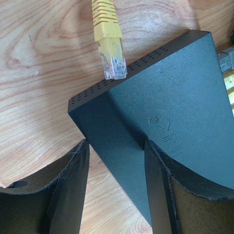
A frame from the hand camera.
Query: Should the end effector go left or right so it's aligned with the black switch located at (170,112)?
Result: Right, judging by the image.
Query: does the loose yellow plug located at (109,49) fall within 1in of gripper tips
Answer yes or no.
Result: no
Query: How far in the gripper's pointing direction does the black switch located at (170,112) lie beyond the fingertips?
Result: Close to 14mm.
